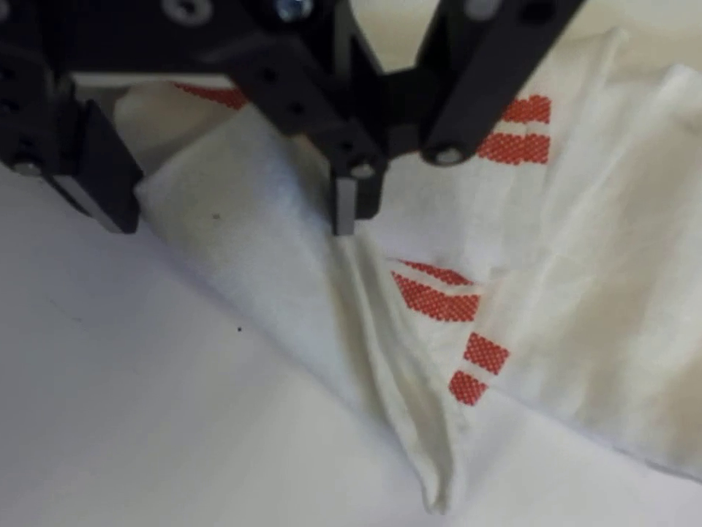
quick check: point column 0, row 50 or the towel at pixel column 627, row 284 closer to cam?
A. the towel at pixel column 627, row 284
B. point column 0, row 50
B
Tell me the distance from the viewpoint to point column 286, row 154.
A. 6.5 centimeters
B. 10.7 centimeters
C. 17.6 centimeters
C
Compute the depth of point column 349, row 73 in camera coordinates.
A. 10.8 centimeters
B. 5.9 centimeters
A
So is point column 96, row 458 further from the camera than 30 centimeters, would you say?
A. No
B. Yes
A
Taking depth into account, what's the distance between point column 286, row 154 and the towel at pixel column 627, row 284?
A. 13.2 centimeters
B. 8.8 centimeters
A
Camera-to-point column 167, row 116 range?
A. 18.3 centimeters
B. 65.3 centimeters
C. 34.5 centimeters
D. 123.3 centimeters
A
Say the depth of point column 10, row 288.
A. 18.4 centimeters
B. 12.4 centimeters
A
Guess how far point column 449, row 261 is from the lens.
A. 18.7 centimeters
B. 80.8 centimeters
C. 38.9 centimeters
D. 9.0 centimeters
A
